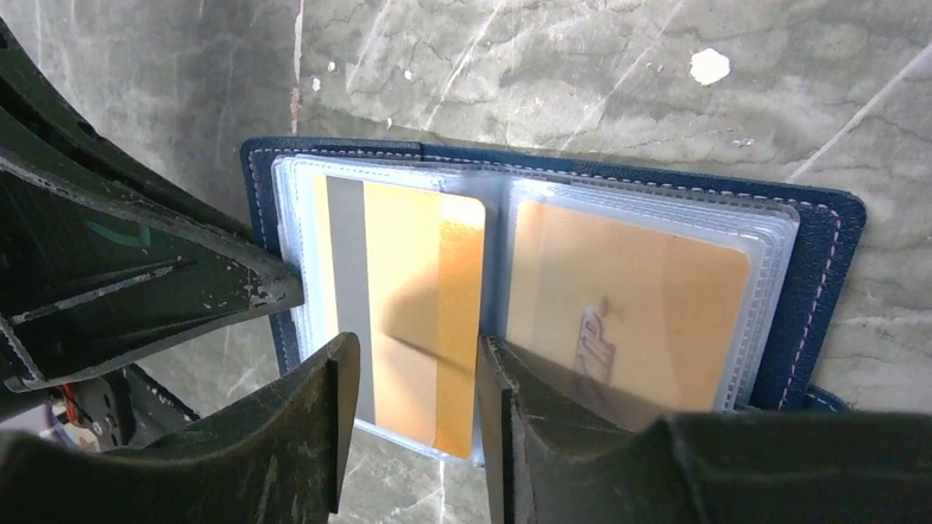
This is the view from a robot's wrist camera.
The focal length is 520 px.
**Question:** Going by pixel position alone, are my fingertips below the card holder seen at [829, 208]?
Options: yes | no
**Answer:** yes

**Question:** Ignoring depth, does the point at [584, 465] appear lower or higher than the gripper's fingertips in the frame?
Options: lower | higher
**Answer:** lower

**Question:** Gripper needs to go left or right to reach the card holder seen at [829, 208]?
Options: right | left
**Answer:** right

